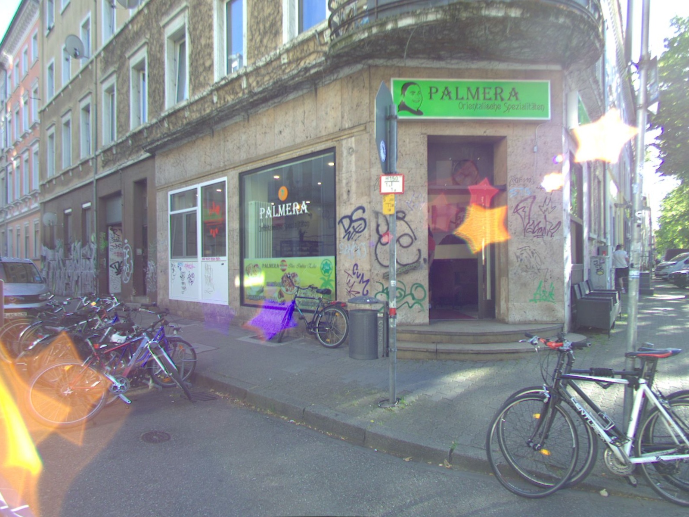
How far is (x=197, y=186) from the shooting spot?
33.4 ft

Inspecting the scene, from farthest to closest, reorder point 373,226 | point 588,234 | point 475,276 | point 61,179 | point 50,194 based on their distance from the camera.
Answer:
point 50,194, point 61,179, point 475,276, point 588,234, point 373,226

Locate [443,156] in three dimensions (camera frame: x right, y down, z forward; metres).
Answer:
(1.64, -1.65, 7.22)

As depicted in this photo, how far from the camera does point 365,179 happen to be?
6.70 metres

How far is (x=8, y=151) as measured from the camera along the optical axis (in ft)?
84.1

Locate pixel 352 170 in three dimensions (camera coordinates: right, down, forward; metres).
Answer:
(0.11, -1.37, 6.90)

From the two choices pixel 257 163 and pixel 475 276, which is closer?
pixel 257 163

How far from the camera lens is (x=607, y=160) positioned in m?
13.8

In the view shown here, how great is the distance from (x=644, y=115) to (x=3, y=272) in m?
13.3

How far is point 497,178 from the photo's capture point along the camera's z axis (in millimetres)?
7208

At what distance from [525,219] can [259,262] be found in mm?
4942

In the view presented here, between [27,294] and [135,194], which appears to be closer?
[27,294]

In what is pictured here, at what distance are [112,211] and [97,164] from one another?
1871 mm

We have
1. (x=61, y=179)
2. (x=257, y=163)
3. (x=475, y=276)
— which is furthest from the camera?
(x=61, y=179)

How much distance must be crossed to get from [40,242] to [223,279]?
1693cm

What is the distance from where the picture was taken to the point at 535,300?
685 centimetres

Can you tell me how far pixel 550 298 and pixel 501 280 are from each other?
746 mm

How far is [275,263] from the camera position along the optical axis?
27.3 ft

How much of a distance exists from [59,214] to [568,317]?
20.3m

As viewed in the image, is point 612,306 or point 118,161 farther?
point 118,161

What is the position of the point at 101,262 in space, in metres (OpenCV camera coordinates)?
(-8.79, 0.14, 15.18)

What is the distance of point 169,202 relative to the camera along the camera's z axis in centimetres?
1115

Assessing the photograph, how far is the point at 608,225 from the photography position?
1394 cm
